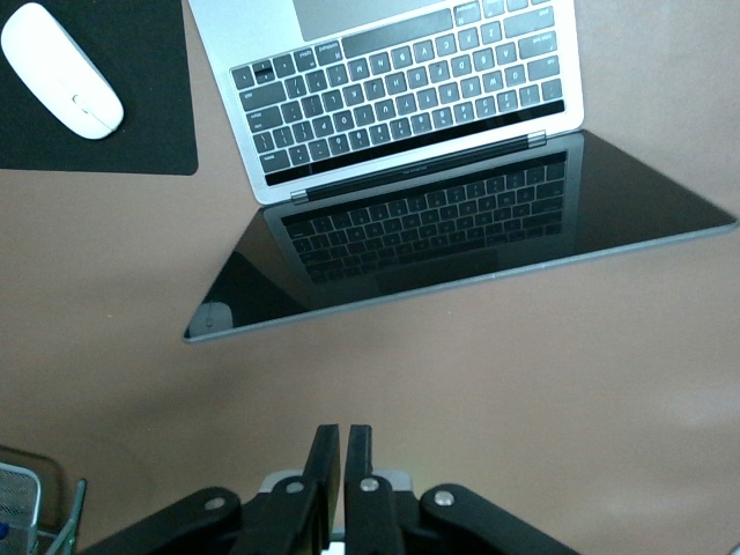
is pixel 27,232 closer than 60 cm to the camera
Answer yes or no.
yes
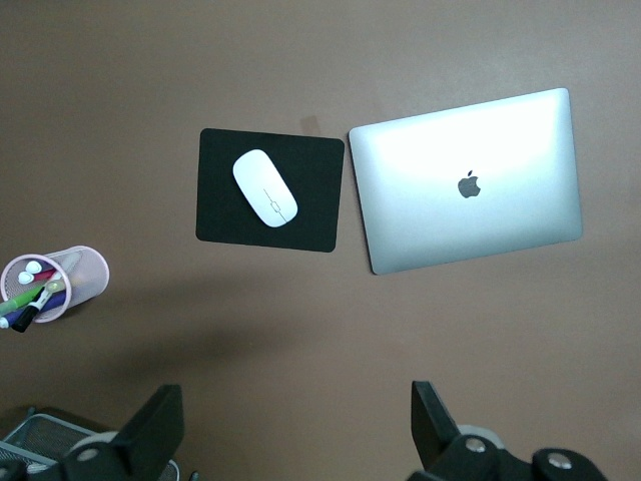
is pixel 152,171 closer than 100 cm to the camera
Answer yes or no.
yes
